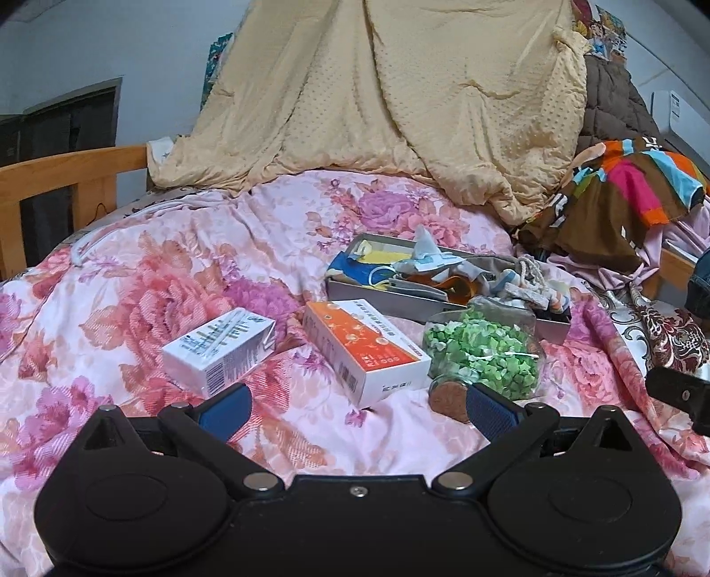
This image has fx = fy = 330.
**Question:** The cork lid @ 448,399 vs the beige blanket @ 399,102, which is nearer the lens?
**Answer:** the cork lid

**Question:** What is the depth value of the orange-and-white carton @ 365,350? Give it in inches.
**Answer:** approximately 11.9 in

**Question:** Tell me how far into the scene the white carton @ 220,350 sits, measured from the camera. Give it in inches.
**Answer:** approximately 10.7 in

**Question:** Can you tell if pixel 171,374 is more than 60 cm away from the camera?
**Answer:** no

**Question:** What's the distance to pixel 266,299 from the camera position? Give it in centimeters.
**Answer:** approximately 41.0 cm

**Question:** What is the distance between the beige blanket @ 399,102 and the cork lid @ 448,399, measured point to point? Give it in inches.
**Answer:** approximately 35.4 in

